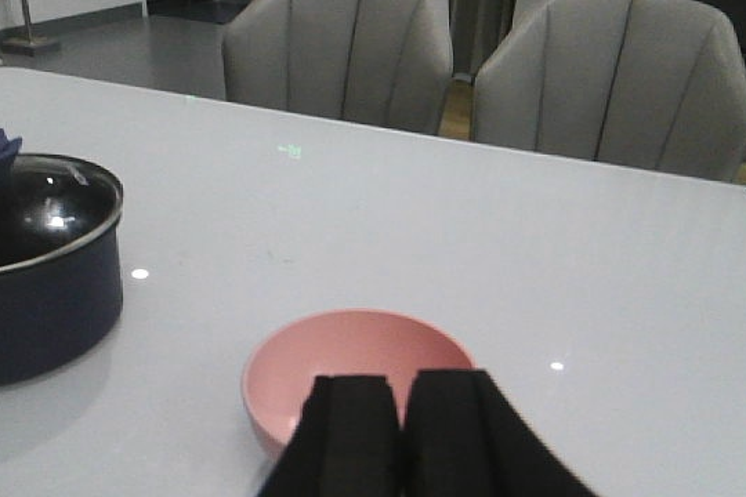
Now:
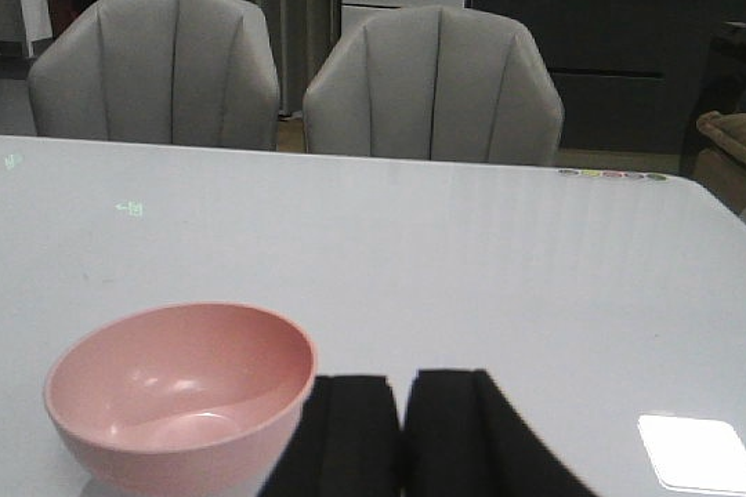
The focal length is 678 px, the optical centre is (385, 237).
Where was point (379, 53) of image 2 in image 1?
[559, 35]
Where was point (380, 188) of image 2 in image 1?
[546, 189]
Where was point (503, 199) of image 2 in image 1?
[679, 216]
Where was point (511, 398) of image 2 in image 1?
[668, 450]
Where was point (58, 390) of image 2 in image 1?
[249, 378]
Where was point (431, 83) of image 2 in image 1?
[611, 70]
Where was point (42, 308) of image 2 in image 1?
[230, 282]
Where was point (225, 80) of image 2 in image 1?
[400, 53]
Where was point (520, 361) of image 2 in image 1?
[681, 409]
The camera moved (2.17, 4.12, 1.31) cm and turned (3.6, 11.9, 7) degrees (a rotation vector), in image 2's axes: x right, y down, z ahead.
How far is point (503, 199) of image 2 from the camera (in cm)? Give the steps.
In image 1: (679, 216)
Lens distortion: small
With the camera's turn undone = (679, 216) rotated by (-3.6, -11.9, -7) degrees = (522, 234)
Shift in y = 234 - 199 = 35 px
Pixels from centre = 234 - 237 = -3 px
Depth = (focal length · move down - pixels from centre · move ahead) / shift = (678 · 4.12 - (-3) · 1.31) / 35 = (2793.36 - (-3.93)) / 35 = 2797.29 / 35 = 79.9 cm
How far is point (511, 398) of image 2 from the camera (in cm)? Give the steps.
In image 1: (668, 450)
Lens distortion: small
With the camera's turn undone = (668, 450) rotated by (-3.6, -11.9, -7) degrees = (543, 456)
Shift in y = 456 - 398 = 58 px
Pixels from centre = 456 - 237 = 219 px
Depth = (focal length · move down - pixels from centre · move ahead) / shift = (678 · 4.12 - 219 · 1.31) / 58 = (2793.36 - 286.89) / 58 = 2506.47 / 58 = 43.2 cm
